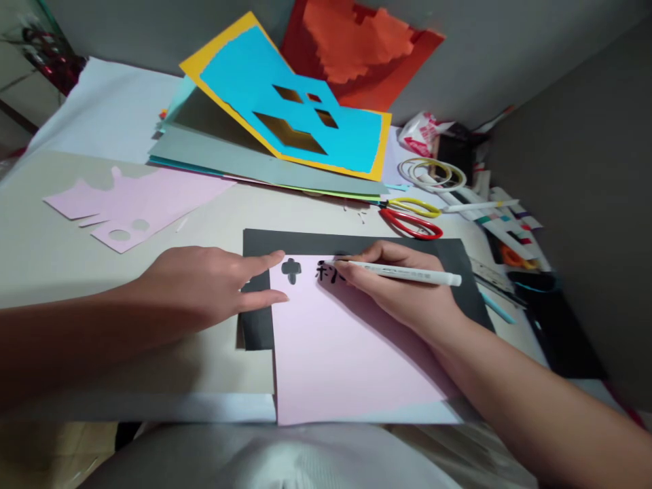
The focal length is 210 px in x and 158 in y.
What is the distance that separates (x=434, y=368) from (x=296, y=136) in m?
0.406

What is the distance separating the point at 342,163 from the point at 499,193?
1.075 ft

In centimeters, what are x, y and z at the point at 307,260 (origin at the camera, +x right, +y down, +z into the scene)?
(-2.2, 2.4, 24.0)

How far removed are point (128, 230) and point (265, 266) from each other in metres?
0.148

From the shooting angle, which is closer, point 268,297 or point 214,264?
point 214,264

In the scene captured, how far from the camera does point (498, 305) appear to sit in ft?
1.042

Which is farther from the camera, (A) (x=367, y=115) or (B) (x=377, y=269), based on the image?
(A) (x=367, y=115)

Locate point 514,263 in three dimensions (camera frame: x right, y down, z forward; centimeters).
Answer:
(27.1, 3.9, 38.6)

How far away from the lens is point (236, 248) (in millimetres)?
213

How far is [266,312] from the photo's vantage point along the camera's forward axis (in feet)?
0.645

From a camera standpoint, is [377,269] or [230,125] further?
[230,125]

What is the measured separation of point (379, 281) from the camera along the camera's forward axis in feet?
0.655

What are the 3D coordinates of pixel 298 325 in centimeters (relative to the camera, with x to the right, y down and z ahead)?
(-2.6, 10.3, 20.1)

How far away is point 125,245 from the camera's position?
0.167m

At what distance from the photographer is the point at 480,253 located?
36.9cm

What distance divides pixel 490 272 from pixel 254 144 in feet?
1.315

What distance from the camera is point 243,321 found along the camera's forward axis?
178 millimetres

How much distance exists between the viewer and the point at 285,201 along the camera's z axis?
0.865 feet

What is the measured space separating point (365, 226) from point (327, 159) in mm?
138

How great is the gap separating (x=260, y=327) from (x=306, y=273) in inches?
3.33

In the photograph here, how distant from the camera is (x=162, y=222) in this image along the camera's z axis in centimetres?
19.0

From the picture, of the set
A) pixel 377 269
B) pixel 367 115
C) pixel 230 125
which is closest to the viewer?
pixel 377 269

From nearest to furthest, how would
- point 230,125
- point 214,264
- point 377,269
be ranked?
point 214,264 < point 377,269 < point 230,125
